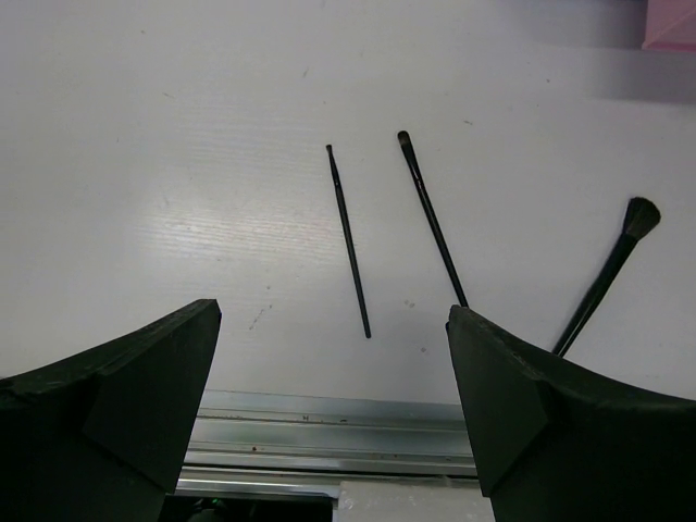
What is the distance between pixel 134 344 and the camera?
0.100 meters

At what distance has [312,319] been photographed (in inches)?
14.05

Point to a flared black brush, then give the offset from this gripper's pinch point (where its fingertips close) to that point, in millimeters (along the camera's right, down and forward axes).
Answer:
(609, 277), offset (225, -6, 206)

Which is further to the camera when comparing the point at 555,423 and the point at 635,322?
the point at 635,322

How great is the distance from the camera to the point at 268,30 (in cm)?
35.5

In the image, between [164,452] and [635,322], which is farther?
[635,322]

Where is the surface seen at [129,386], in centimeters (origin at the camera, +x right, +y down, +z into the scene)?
(-4.7, 2.6, 9.1)

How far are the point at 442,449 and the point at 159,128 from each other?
364 mm

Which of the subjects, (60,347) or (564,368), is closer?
(564,368)

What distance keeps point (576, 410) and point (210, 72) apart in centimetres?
37.4

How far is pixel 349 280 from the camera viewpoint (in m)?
0.357

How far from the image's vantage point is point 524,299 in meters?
0.359

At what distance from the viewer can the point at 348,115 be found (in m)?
0.356

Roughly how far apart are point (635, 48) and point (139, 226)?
1.461 feet

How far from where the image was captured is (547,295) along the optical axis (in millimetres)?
359

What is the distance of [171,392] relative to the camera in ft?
0.369

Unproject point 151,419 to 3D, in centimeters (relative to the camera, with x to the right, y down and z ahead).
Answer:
(-4.7, 3.7, 10.2)

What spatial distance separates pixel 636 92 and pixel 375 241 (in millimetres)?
256
